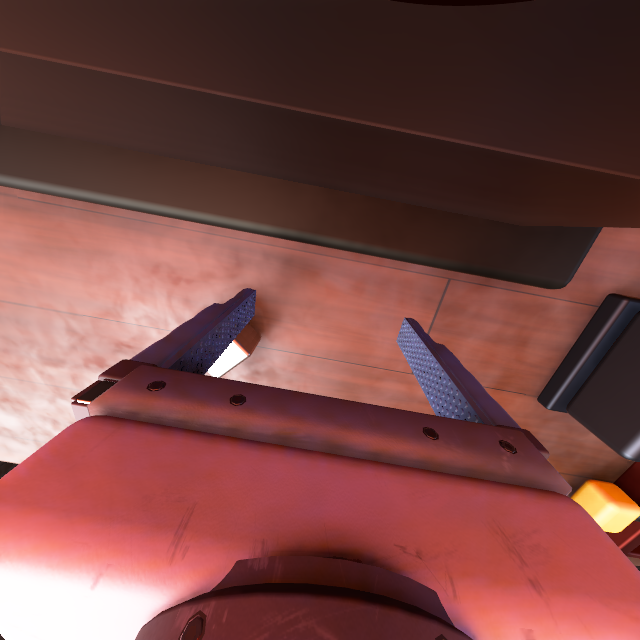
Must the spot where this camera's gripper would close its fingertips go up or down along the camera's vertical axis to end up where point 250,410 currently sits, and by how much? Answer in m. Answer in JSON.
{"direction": "down", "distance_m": 0.029}

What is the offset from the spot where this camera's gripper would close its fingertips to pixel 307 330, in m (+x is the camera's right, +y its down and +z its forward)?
(-0.021, 0.015, 0.043)

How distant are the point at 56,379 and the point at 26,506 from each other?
0.38 metres

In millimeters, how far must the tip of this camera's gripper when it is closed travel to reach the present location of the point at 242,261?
99

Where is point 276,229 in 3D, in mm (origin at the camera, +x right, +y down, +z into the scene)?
(-33, -68, 177)

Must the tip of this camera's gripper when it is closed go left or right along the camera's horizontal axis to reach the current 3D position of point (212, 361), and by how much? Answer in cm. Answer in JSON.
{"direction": "left", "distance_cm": 6.9}

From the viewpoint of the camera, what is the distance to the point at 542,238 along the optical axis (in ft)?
0.56

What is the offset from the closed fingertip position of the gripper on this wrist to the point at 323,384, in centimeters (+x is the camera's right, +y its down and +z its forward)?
(-0.3, 7.9, 6.9)

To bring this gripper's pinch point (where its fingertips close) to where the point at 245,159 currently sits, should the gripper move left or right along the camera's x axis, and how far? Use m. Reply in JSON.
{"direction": "left", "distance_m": 0.044}

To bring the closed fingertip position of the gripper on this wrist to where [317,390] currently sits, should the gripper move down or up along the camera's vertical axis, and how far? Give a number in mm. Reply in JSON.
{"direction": "down", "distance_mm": 87}

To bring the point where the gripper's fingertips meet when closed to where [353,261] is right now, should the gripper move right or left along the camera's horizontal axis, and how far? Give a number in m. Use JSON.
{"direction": "right", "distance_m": 0.024}

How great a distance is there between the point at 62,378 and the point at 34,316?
8.3 cm

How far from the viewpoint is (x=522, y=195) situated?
0.09 m

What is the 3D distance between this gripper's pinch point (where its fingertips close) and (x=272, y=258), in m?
0.08

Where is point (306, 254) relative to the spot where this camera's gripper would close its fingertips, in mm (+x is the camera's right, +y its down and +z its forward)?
(-20, -58, 13)

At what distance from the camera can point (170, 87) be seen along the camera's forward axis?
0.05 meters

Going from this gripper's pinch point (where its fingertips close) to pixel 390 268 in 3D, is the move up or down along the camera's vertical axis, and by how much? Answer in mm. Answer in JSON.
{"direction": "up", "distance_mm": 45}

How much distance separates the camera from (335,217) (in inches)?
6.73

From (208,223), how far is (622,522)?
1.783ft

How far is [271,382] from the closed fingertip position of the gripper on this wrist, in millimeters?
124
